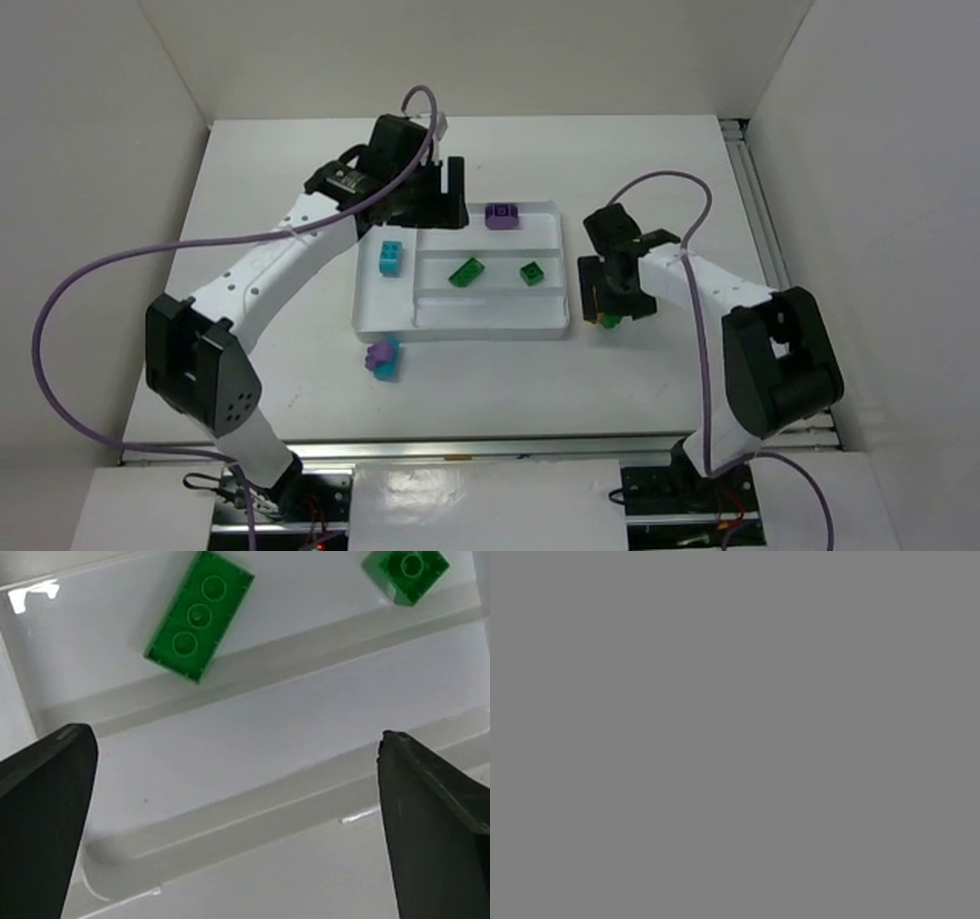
How far into the scene is the long brick near (x=200, y=612), counting from the camera, in centimetres?
roughly 32.1 cm

Give me the range from the camera to pixel (x=340, y=803). In centimetres, please.
roughly 35.7 cm

Determine the distance from the long brick near (x=200, y=612) to pixel (x=93, y=769). In centimetres, please.
roughly 18.4 cm

How far away does the square brick near (x=404, y=564) sit from the point where this was shot, in centimetres?
roughly 33.3 cm

Which has the larger distance to the camera, pixel (x=460, y=804) or pixel (x=298, y=789)?
pixel (x=298, y=789)

